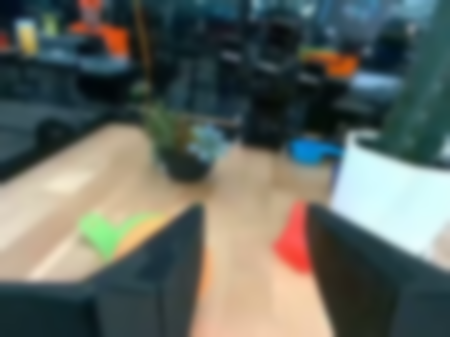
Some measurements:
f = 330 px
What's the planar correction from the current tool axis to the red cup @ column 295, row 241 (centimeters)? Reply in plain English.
Jog 7.3 cm right and 16.6 cm down.

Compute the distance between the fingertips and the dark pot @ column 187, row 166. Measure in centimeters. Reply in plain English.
The gap is 41.5 cm.

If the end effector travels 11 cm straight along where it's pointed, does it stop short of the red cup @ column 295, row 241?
Yes.

